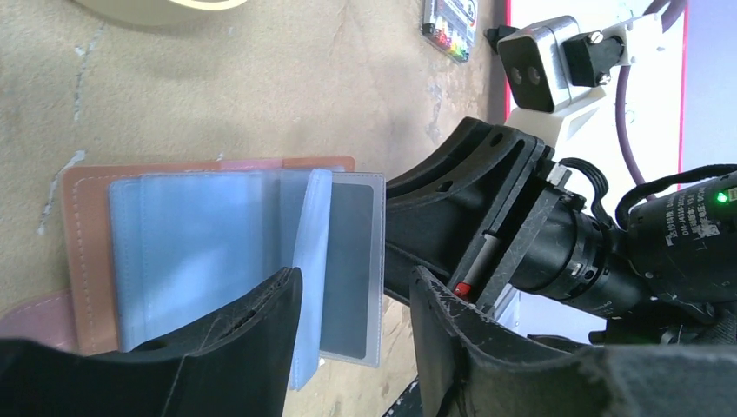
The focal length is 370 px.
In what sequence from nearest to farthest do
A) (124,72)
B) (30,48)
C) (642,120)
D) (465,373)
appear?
(465,373) < (30,48) < (124,72) < (642,120)

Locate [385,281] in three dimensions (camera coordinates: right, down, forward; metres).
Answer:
(0.006, 0.035, 0.191)

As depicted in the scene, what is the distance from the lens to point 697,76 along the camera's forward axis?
53.0cm

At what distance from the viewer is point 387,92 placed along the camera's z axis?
0.286 metres

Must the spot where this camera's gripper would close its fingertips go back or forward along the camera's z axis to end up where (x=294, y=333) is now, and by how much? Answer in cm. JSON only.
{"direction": "back", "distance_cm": 1.8}

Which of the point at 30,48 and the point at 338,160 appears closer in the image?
the point at 30,48

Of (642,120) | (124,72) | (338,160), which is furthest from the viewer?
(642,120)

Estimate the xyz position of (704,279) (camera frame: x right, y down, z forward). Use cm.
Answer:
(15.1, 3.1, 16.8)

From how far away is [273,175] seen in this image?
190 mm

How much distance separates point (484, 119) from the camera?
1.594 feet

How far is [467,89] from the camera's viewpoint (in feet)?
1.391

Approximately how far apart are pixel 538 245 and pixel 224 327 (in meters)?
0.160

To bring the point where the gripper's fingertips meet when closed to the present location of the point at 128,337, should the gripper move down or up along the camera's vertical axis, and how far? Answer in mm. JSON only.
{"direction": "down", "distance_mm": 23}

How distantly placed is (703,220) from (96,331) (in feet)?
0.827

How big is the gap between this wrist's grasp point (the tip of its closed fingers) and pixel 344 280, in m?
0.025

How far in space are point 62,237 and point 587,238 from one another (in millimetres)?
232

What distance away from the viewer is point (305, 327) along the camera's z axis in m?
0.161

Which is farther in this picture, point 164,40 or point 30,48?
point 164,40

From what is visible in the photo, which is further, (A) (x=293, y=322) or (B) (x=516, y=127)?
(B) (x=516, y=127)

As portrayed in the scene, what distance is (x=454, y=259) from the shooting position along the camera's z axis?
0.187m

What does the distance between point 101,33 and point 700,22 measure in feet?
2.310

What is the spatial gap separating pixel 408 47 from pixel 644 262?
228mm

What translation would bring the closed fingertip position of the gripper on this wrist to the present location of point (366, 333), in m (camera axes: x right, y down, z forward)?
(0.004, 0.031, 0.023)

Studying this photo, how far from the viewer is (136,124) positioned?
0.464 feet

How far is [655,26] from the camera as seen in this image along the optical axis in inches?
6.55

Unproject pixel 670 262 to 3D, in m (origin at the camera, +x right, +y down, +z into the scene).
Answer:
(0.141, 0.024, 0.176)

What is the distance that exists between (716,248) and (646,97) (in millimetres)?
464
